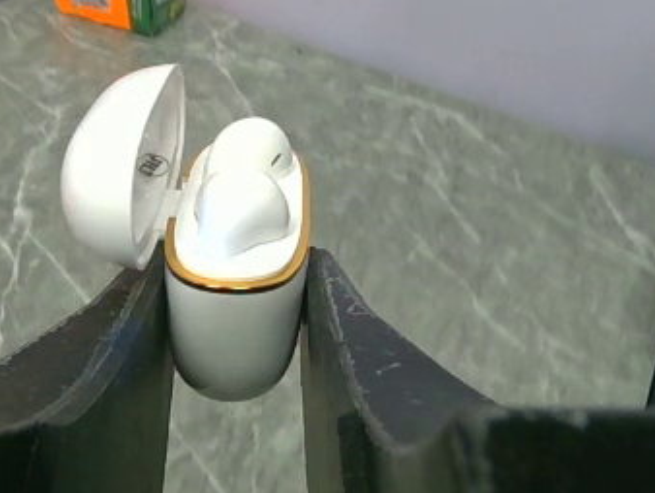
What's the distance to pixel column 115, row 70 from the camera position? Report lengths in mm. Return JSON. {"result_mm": 705}
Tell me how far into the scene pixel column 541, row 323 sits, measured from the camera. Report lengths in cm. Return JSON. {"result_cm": 53.1}
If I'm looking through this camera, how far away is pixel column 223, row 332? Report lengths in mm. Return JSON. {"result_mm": 117}
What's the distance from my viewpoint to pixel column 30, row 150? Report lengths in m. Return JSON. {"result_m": 0.600}
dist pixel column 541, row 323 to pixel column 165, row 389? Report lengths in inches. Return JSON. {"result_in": 17.2}
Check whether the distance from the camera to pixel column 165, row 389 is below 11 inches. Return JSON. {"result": true}
